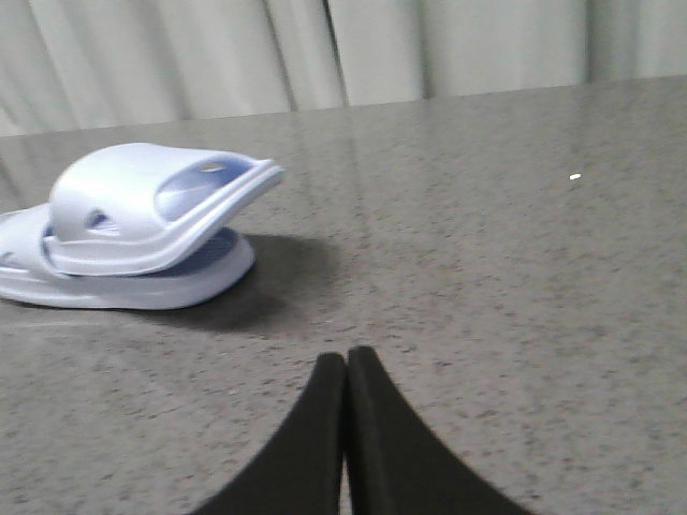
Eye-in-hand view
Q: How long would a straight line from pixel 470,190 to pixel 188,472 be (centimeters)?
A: 27.3 cm
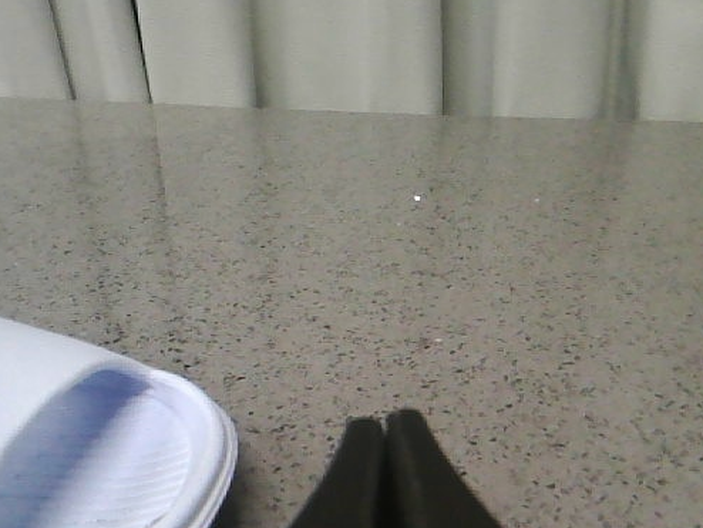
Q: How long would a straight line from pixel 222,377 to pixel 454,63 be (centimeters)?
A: 42.4 cm
